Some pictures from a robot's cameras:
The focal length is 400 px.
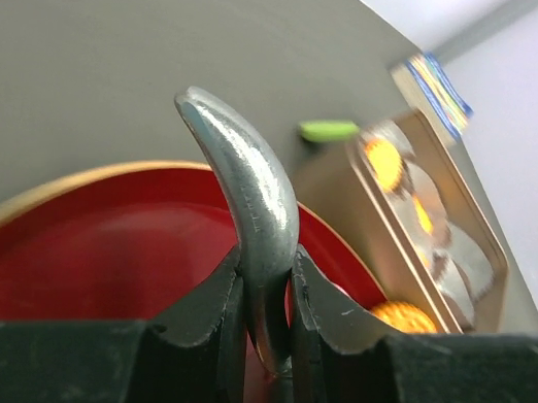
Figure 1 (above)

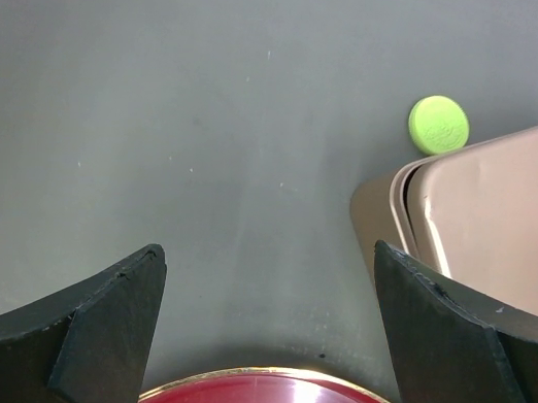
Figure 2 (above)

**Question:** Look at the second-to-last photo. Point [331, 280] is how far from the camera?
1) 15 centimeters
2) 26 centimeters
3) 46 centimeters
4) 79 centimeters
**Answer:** 2

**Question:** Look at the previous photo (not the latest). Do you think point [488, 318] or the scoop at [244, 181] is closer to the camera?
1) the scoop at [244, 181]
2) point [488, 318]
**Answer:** 1

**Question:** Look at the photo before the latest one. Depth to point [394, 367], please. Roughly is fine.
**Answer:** 3 centimeters

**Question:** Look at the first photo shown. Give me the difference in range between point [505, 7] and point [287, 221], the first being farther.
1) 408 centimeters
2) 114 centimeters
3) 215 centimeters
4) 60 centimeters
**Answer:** 4

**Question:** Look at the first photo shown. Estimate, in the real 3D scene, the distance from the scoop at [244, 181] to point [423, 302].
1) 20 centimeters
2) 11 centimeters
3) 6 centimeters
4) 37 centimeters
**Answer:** 1

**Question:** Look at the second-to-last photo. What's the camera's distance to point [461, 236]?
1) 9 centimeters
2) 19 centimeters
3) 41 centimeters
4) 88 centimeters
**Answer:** 3

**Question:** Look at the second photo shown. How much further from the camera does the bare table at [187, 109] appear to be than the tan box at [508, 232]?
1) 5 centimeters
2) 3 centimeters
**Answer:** 1

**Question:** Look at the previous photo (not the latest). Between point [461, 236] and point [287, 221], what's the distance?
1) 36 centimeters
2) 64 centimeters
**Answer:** 1

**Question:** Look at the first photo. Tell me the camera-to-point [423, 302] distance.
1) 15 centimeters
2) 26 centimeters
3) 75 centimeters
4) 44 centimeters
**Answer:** 2

